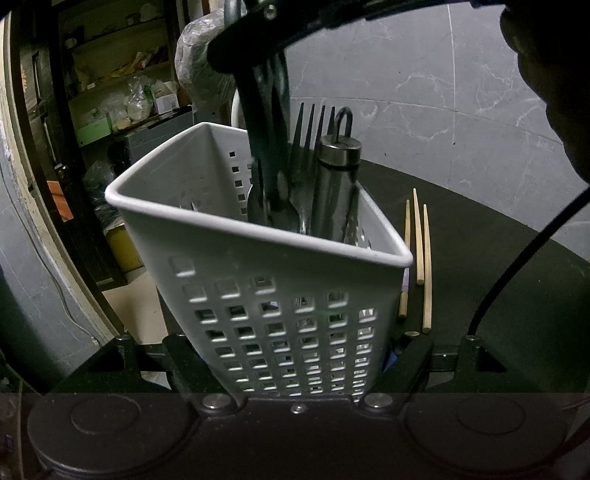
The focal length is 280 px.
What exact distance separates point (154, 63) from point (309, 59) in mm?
1538

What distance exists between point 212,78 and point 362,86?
1.216 ft

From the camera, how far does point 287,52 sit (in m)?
0.643

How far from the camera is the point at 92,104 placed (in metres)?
1.291

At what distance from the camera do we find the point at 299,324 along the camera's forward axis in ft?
0.296

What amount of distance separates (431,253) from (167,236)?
30.3cm

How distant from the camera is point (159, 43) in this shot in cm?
130.6

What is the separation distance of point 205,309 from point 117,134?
203.9 cm

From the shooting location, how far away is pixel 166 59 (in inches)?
55.53

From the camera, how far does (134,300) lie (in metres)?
1.390

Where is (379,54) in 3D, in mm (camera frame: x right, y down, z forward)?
(158, -393, 419)

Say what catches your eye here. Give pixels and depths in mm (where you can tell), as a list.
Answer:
- utensil basket [258, 236]: 68 mm
- fork [311, 153]

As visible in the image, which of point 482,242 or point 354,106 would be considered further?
point 354,106

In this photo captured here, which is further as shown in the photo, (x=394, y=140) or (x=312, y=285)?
(x=394, y=140)

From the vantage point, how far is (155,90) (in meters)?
1.505

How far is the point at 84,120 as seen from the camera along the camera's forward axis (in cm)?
131.0

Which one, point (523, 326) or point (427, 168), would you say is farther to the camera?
point (427, 168)

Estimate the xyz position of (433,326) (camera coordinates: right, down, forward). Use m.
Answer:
(0.119, 0.063, 0.219)
